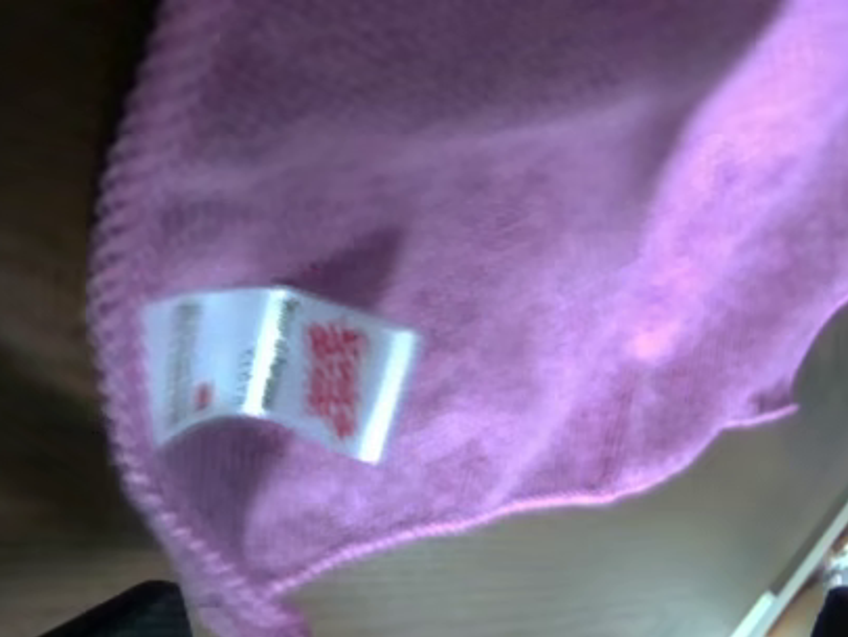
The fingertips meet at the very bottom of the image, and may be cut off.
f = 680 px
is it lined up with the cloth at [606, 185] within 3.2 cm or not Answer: no
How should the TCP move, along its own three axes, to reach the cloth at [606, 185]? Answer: right 2.2 cm, then up 4.8 cm, then forward 6.4 cm
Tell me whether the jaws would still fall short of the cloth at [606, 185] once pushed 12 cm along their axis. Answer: no
